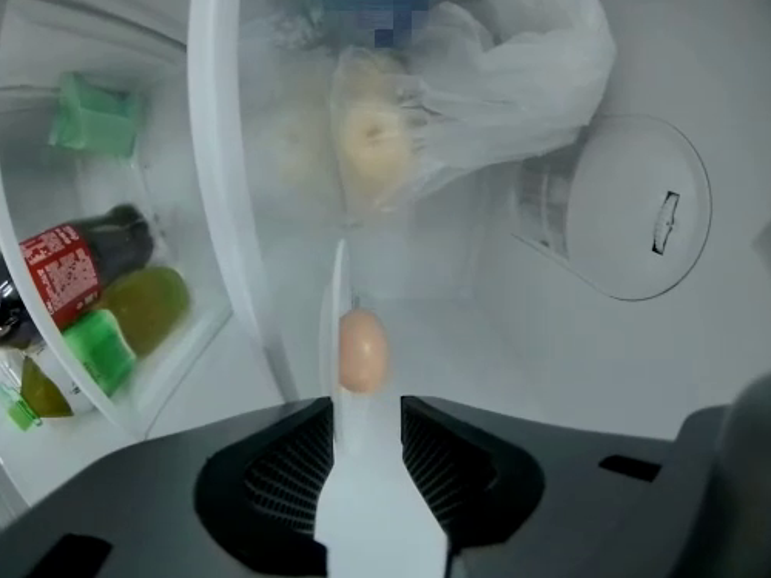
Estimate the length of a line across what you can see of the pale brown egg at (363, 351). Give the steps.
True span ~ 5.1 cm
Opposite edges: (363, 310), (363, 393)
Apparent span = 393 - 310 = 83 px
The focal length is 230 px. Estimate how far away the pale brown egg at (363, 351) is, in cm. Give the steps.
Distance = focal length * true span / apparent span = 230 * 5.1 / 83 = 14.1 cm
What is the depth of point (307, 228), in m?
0.326
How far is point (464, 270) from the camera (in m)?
0.361
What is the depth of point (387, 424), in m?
0.200
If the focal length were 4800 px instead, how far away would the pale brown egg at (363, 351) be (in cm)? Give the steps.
Distance = focal length * true span / apparent span = 4800 * 5.1 / 83 = 294.9 cm
